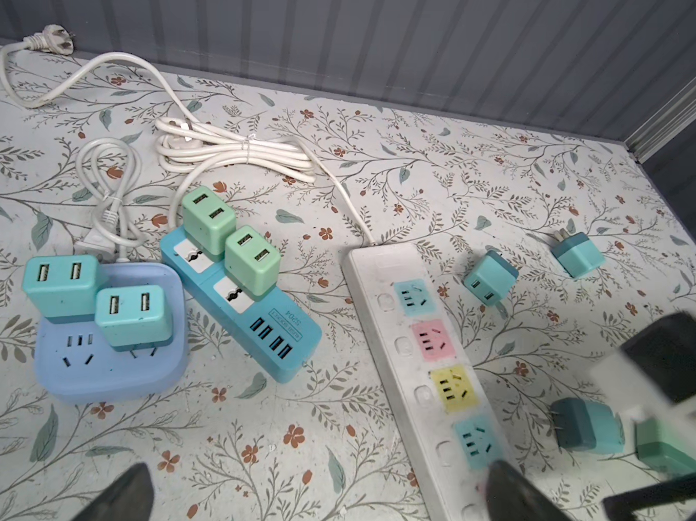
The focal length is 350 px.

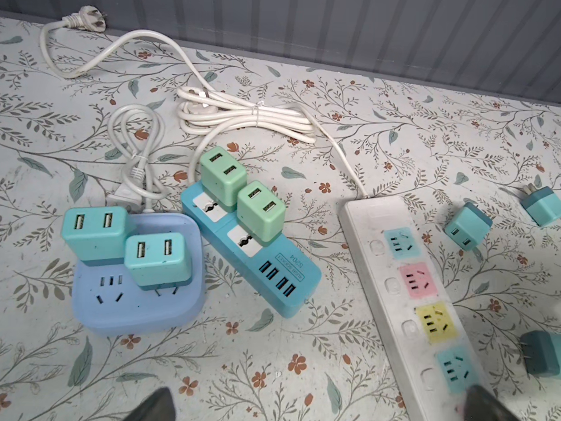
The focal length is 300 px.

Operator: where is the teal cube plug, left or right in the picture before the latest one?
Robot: Left
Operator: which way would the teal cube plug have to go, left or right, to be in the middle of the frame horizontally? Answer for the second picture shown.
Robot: Right
